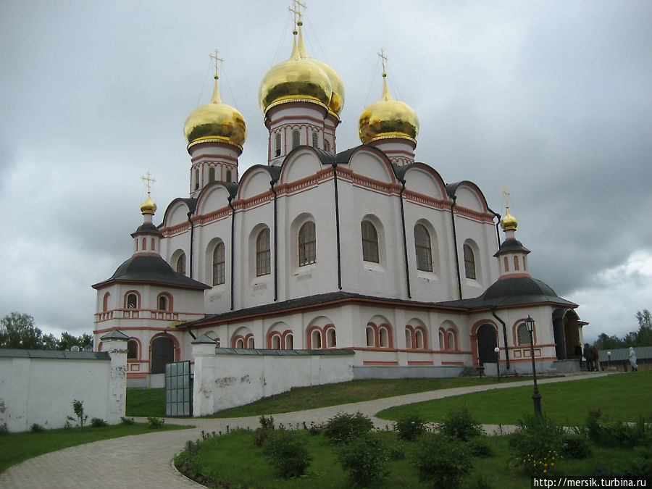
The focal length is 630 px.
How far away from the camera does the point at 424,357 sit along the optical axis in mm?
21969

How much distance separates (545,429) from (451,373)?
52.0 feet

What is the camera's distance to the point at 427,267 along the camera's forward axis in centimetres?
2528

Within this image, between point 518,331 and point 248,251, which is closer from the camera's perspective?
point 518,331

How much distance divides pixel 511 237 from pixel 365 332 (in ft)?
26.4

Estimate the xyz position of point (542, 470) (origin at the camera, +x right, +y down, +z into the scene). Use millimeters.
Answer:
(2287, 2390, 6633)

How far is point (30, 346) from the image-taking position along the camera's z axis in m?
44.7

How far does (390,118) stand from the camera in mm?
31500

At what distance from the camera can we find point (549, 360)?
2150 centimetres

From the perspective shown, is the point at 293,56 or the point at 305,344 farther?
the point at 293,56

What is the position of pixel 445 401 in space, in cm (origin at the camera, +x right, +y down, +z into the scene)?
(265, 348, 1388)

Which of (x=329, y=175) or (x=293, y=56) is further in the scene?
(x=293, y=56)

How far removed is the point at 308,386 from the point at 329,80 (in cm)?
1665

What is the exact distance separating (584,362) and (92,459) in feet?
57.7

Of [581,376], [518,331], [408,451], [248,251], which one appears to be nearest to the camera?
[408,451]

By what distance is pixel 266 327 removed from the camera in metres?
22.9

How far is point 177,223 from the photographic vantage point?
30453 mm

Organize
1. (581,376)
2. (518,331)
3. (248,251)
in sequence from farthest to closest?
(248,251) → (518,331) → (581,376)

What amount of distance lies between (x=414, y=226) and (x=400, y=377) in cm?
695

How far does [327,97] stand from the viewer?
2902cm

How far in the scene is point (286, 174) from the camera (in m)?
24.7

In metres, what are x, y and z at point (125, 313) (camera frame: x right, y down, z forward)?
(-8.05, 2.77, 25.20)

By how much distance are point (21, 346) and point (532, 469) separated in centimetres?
4462
